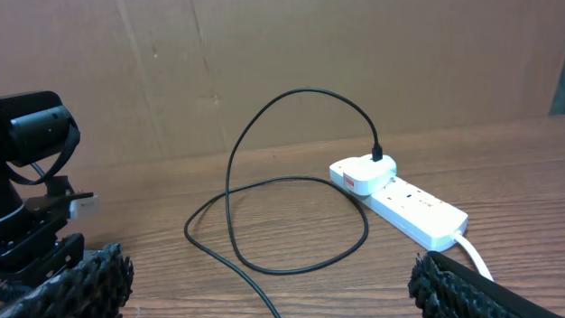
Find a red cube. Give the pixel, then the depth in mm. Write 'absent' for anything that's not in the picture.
absent
Estimate the distance that separates the surface at (397, 17) and the surface at (92, 210).
569 mm
Camera-to-charger range? Write 'absent' for anything that's not in the picture.
384 mm
Estimate the distance from the camera to the socket located at (417, 209). Write 'absent' for anything that's not in the picture.
349 mm
